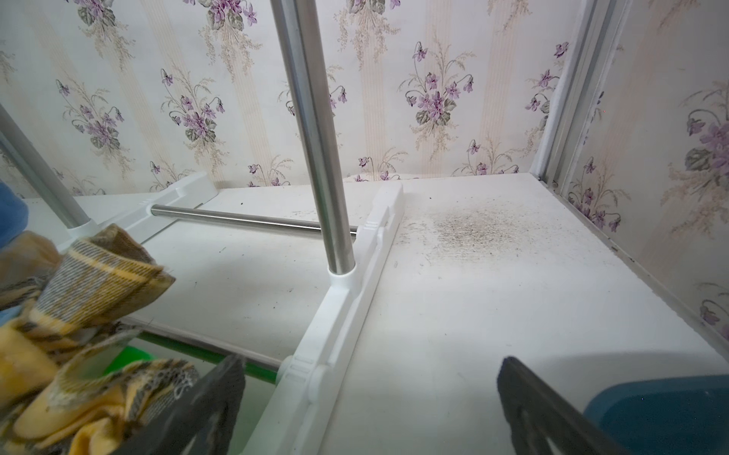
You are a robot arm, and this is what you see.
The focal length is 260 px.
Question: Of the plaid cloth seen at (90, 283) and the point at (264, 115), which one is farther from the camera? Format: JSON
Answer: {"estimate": "point at (264, 115)"}

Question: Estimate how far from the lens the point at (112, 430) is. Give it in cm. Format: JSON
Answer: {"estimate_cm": 9.2}

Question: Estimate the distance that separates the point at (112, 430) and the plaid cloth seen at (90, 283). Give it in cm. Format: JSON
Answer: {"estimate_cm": 6.5}

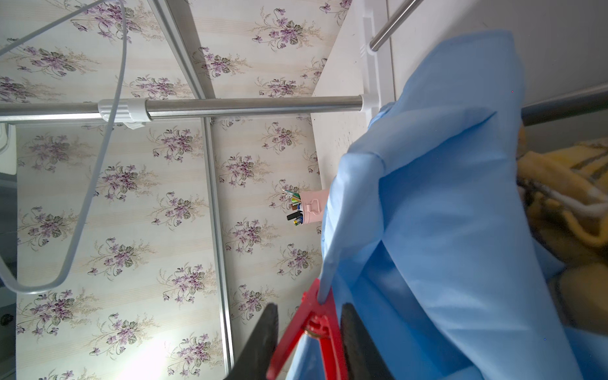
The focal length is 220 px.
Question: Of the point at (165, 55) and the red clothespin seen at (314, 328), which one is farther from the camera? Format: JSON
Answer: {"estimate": "point at (165, 55)"}

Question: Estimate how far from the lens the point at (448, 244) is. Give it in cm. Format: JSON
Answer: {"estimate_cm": 12.0}

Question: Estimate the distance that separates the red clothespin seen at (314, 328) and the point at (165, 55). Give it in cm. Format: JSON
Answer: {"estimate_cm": 74.0}

